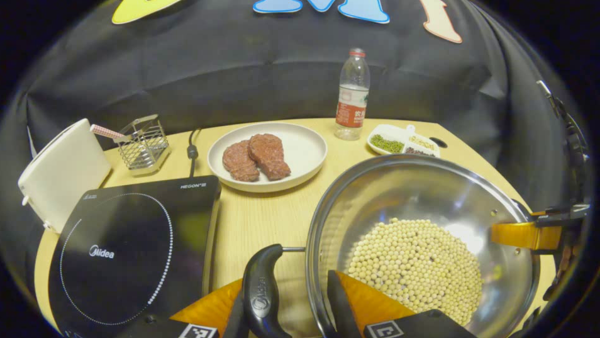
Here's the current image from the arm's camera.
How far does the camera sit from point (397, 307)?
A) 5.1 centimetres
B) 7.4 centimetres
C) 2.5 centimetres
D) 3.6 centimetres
B

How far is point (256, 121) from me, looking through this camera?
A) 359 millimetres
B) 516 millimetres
B

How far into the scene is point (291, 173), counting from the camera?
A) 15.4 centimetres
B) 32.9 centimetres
B

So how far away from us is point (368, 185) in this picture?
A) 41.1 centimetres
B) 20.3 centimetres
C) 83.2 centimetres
B

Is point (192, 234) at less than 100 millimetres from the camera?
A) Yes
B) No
B

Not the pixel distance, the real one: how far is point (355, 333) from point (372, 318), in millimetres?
15 millimetres.

